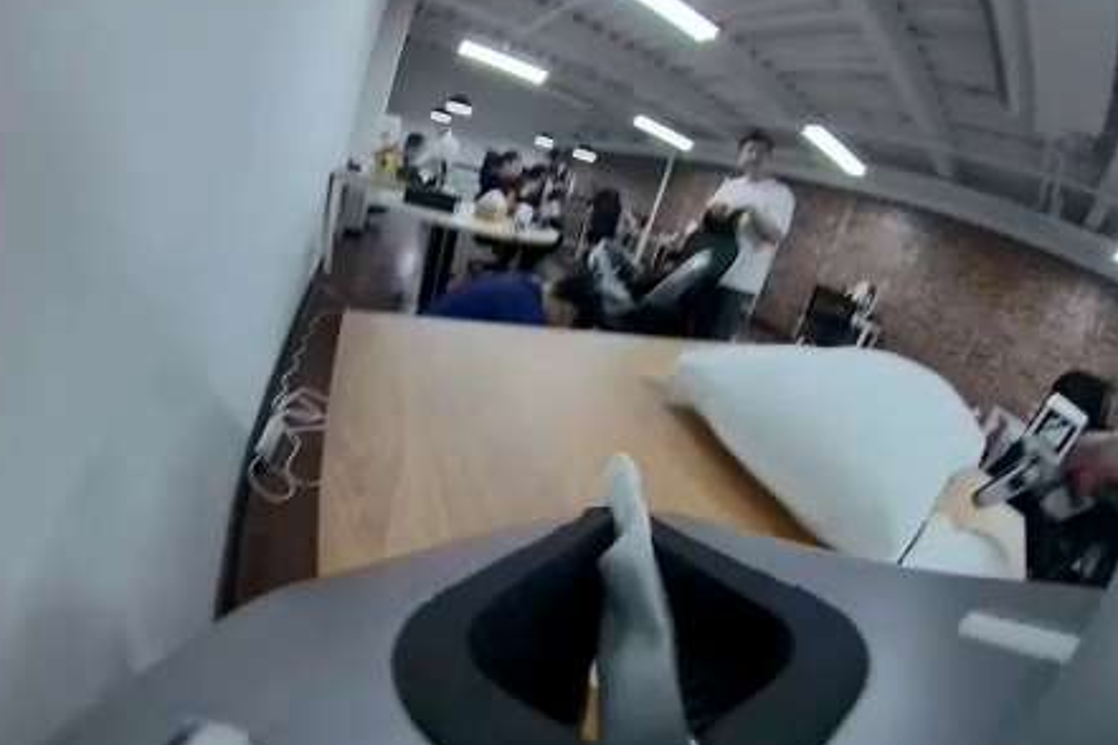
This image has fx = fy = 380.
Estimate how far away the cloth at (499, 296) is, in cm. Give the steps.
True size ≈ 35.0 cm
Edge pixels: (445, 294), (542, 299)
Apparent size = √((542 − 445)² + (299 − 294)²) = 97 px
Distance from the camera = focal length × true size ÷ apparent size = 380 × 35.0 ÷ 97 = 137.1 cm
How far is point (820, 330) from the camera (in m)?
3.774
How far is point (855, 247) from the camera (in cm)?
471.9
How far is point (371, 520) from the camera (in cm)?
23.8
